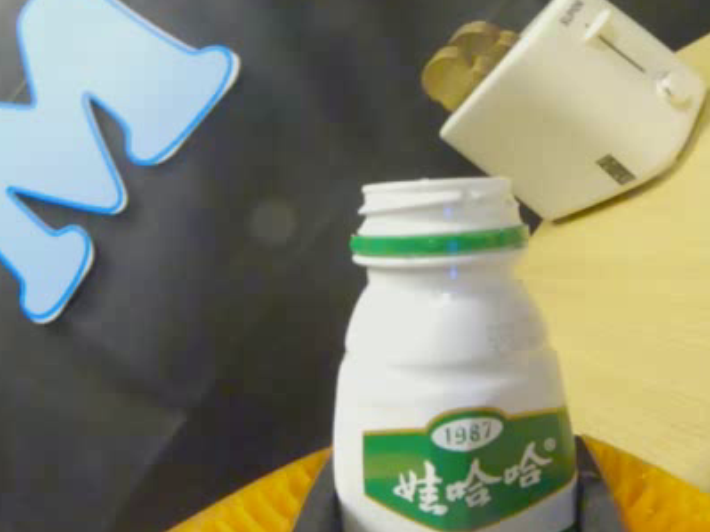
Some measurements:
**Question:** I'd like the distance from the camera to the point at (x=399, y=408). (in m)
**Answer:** 0.109m

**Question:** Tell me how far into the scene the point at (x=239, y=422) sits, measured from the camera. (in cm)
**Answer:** 60.0cm

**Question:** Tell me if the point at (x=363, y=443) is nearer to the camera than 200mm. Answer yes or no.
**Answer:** yes

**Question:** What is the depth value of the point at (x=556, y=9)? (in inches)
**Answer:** 16.1in

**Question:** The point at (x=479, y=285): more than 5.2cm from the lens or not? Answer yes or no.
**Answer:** yes

